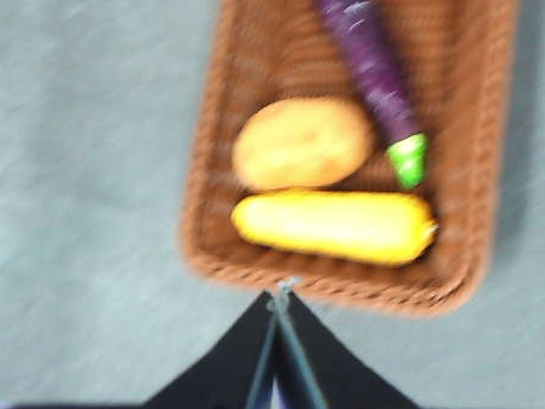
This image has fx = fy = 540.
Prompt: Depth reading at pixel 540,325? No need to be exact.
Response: 34 centimetres.

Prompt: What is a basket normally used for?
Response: It is used for holding or carrying things such as food.

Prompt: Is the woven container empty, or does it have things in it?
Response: It has things in it.

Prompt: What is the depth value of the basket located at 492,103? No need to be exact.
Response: 31 centimetres.

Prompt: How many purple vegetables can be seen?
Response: One.

